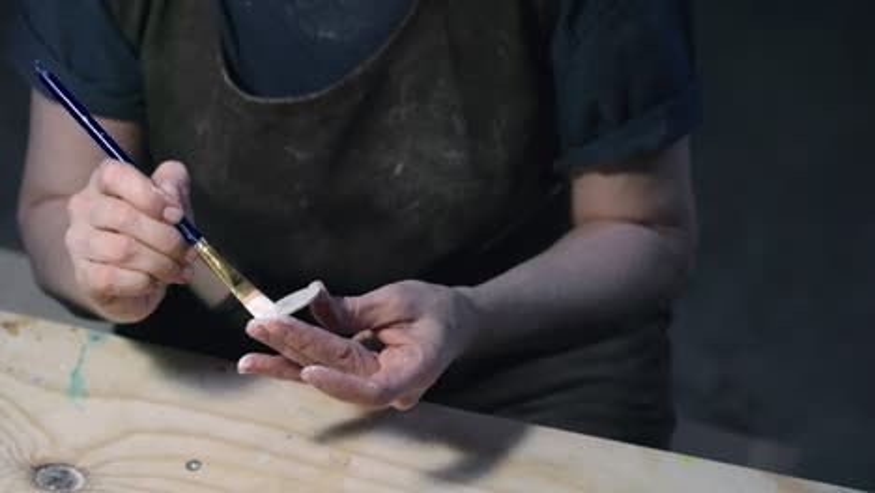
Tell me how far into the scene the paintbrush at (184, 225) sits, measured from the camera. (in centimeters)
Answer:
119.6 centimeters
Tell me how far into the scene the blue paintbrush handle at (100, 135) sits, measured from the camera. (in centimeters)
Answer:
120.9 centimeters
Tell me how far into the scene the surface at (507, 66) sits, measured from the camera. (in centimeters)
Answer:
139.9 centimeters
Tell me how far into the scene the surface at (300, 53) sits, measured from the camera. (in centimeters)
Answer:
140.6 centimeters
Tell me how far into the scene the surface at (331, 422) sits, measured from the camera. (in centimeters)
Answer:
123.4 centimeters
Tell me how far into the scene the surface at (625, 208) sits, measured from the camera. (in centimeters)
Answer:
146.3 centimeters
